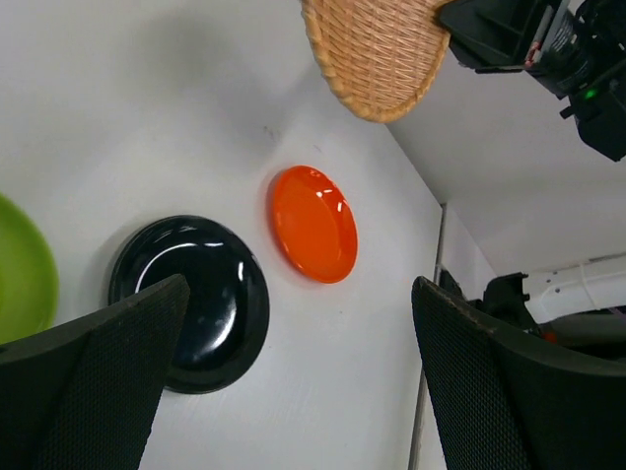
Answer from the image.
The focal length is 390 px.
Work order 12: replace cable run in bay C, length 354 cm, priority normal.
Q: From where the camera stands, is the raised woven plate at 377,54 or the point at 361,297 closer?
A: the raised woven plate at 377,54
Q: Range to the point at 473,252 (mm)?
A: around 895 millimeters
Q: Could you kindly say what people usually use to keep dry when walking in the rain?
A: An umbrella or raincoat
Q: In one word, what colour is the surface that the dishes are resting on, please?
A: White
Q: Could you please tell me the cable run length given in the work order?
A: 354 cm
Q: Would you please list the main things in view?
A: Green, black and orange dishes, a woven item, robot parts
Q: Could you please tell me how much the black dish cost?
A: I can't tell from the photo.
